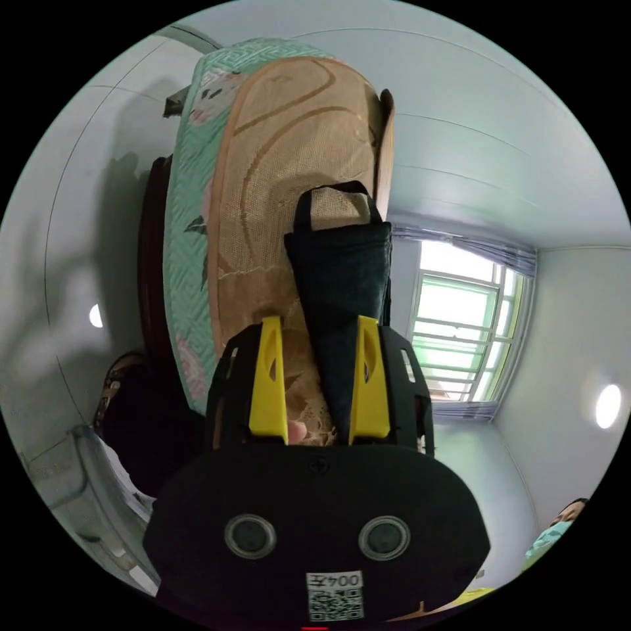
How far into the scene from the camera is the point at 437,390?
3048 millimetres

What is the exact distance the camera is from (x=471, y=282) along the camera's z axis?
7.528 feet

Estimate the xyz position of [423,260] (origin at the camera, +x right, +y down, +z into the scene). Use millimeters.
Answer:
(1657, -938, 2495)

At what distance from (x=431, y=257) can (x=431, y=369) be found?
1997 millimetres

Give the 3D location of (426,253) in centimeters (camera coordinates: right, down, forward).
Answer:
(169.9, -104.4, 244.1)

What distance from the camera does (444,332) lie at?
273.5cm

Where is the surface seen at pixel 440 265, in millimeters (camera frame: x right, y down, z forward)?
(1916, -869, 2419)

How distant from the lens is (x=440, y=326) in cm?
273.5

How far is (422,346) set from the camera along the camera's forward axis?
2.956m

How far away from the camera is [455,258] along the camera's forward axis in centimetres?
228.5

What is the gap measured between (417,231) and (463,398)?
327.4 centimetres

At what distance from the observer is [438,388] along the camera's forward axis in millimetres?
3029

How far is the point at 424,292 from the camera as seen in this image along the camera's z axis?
8.758 feet

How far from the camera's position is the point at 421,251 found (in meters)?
2.455
